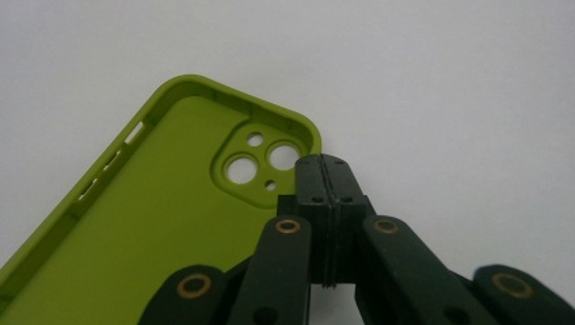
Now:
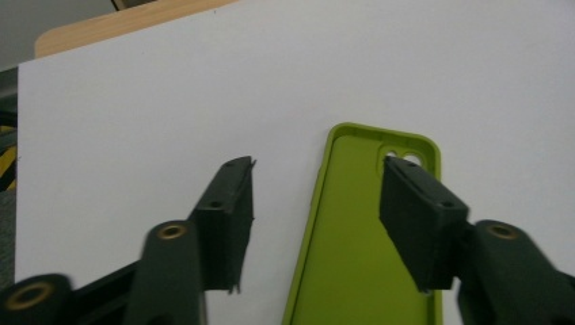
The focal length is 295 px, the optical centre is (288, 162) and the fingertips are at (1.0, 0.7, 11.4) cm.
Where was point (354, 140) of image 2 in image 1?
[209, 105]
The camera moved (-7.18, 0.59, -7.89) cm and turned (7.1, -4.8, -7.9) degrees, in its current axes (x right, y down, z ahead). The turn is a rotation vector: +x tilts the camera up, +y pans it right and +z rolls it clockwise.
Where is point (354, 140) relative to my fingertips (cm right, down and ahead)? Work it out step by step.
Same point in image 1: (209, 105)
Lens distortion: small
Corrected for the turn = (209, 105) rotated by (-7.1, 4.8, 7.9) degrees = (242, 135)
Disparity in x = 242 - 354 = -112 px
Pixels from centre = 242 - 288 = -46 px
Depth = (focal length · move right - pixels from centre · move ahead) / disparity = (295 · (-7.18) - (-46) · (-7.89)) / (-112) = (-2118.1 - 362.94) / (-112) = -2481.04 / (-112) = 22.2 cm
Right of the camera = (x - centre x) · depth / focal length = (354 - 288) · 22.2 / 295 = 5.0 cm
Down from the camera = (y - centre y) · depth / focal length = (140 - 162) · 22.2 / 295 = -1.7 cm
Offset = (right, down, depth) - fingertips = (5.0, -1.7, 22.2) - (1.0, 0.7, 11.4) = (4.0, -2.4, 10.8) cm
Between the fingers? no
